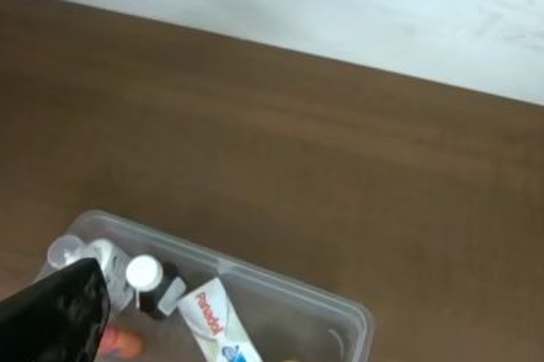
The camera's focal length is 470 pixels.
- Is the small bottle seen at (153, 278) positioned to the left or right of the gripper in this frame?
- left
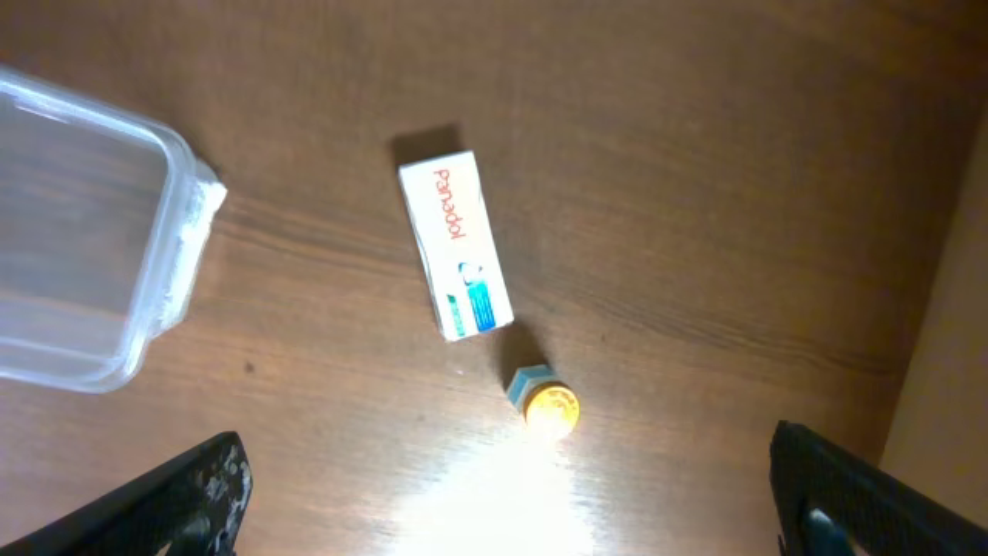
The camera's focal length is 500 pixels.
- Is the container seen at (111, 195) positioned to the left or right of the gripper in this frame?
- left
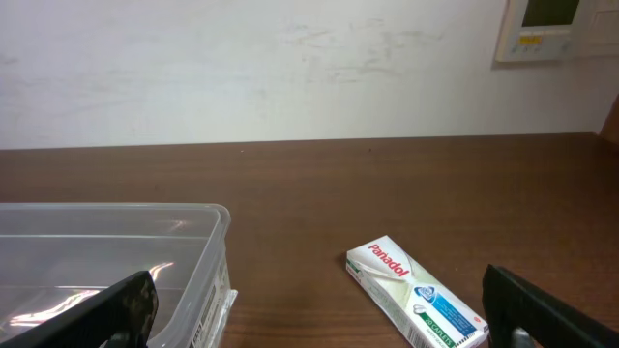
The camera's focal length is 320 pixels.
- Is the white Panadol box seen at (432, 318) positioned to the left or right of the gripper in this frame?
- right
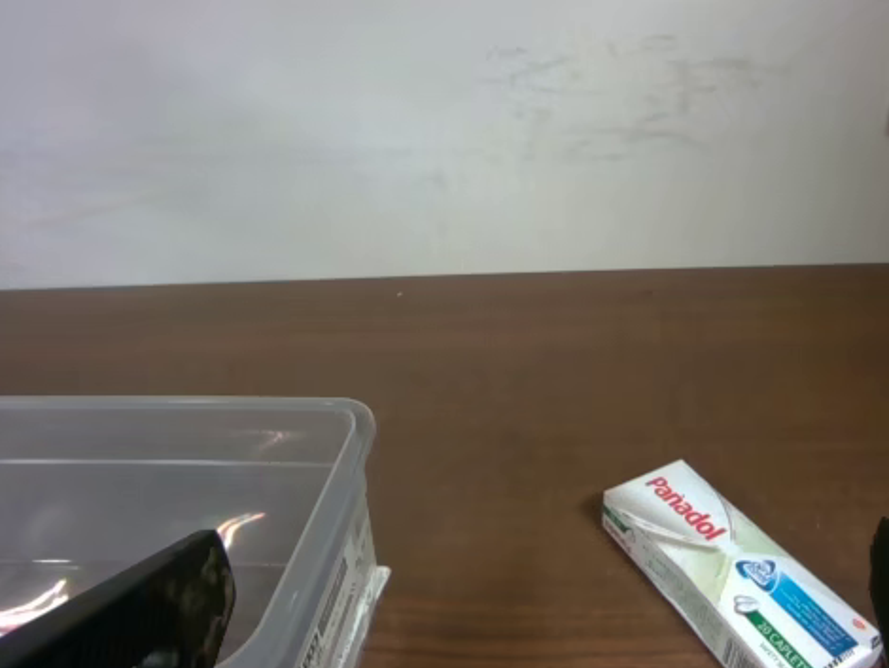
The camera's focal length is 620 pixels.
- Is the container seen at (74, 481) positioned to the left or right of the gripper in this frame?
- left
